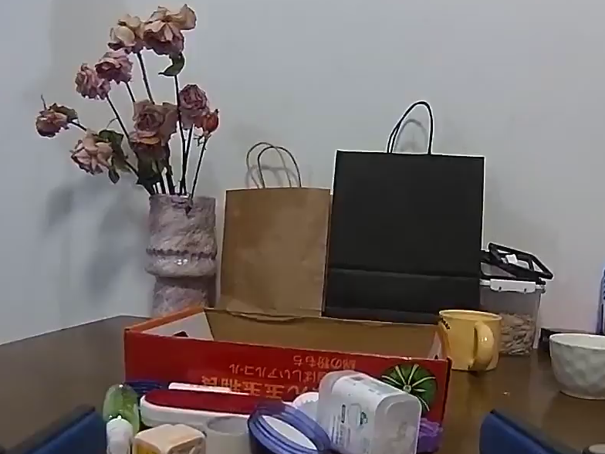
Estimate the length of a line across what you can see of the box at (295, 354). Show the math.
Real span ≈ 32.7 cm
Opposite edges: (124, 332), (448, 375)
Apparent span = √((448 − 124)² + (375 − 332)²) = 327 px
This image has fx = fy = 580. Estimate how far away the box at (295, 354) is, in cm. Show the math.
Distance = focal length × real span / apparent span = 580 × 32.7 / 327 = 58.0 cm
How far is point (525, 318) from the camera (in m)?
0.905
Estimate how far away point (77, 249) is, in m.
1.207
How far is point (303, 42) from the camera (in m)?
1.063
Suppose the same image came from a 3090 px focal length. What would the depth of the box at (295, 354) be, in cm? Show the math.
Distance = focal length × real span / apparent span = 3090 × 32.7 / 327 = 309.0 cm
